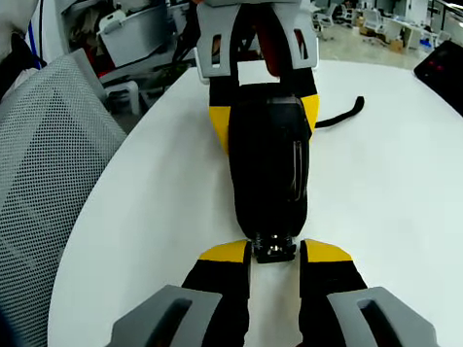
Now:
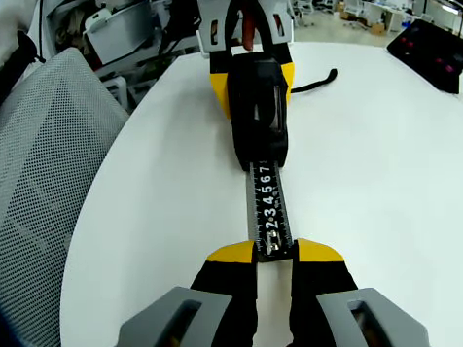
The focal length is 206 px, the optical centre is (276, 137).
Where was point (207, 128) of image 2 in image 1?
[208, 166]
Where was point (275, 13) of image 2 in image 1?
[296, 28]
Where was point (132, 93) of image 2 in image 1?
[145, 98]
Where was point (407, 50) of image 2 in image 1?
[435, 75]
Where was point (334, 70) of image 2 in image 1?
[360, 98]
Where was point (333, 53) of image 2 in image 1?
[358, 76]
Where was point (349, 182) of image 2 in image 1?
[374, 250]
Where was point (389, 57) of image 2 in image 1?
[417, 82]
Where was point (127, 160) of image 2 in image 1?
[118, 193]
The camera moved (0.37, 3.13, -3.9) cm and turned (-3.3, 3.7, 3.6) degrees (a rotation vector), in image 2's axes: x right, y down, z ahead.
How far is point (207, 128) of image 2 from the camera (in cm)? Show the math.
Match in image 1: (208, 166)
Lens distortion: small
Without the rotation = (208, 166) rotated by (3.3, -3.7, -3.6) degrees = (195, 159)
Disparity in y = 159 - 128 = 31 px
Pixels from centre = 159 - 137 = 22 px
Depth = (focal length × move down - pixels from centre × move ahead) / disparity = (206 × 3.13 - 22 × (-3.9)) / 31 = (644.78 - (-85.8)) / 31 = 730.58 / 31 = 23.6 cm
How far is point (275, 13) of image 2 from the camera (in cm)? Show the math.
Match in image 1: (296, 28)
Lens distortion: too large to triangulate
Estimated depth ≈ 18.7 cm
